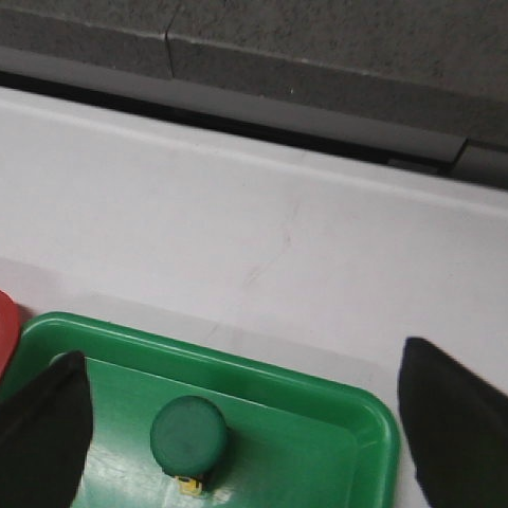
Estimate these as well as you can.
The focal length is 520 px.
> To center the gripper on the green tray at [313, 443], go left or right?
right
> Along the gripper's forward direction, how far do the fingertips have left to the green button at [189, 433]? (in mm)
~113 mm
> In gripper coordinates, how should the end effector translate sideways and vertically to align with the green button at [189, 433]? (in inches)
left by 1.1 in, down by 4.3 in
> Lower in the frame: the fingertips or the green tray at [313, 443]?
the green tray at [313, 443]
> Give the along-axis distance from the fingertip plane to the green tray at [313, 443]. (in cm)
~16.7 cm
